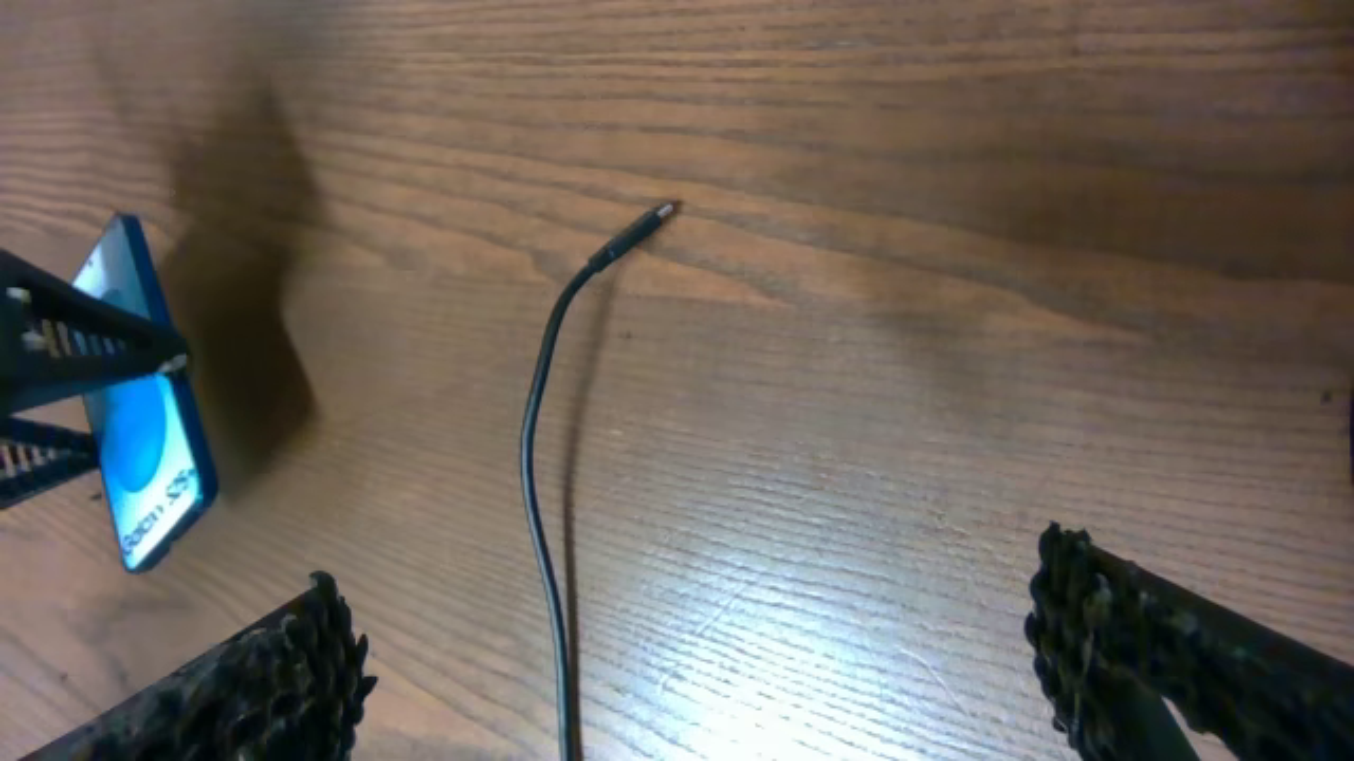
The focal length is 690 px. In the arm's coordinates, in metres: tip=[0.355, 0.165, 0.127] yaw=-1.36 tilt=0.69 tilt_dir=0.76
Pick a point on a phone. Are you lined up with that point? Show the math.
Phone: at (157, 468)
Where the gripper would land if it went straight down: (841, 545)
Gap right in the picture ~ -0.266 m
Gap up in the picture ~ 0.023 m
Picture right, in the arm's axes = (cos(yaw), sin(yaw)) = (cos(-1.36), sin(-1.36)) = (0.209, -0.978)
Picture up, in the arm's axes = (-sin(yaw), cos(yaw)) = (0.978, 0.209)
Move = gap right * picture right + gap up * picture up = -0.266 * (0.209, -0.978) + 0.023 * (0.978, 0.209) = (-0.033, 0.265) m
Goal = tip + move = (0.355, 0.165) + (-0.033, 0.265) = (0.322, 0.430) m
Length of the move = sqrt((-0.033)**2 + 0.265**2) = 0.267 m
Lined up (within 0.02 m)? 0.267 >= 0.02, so no
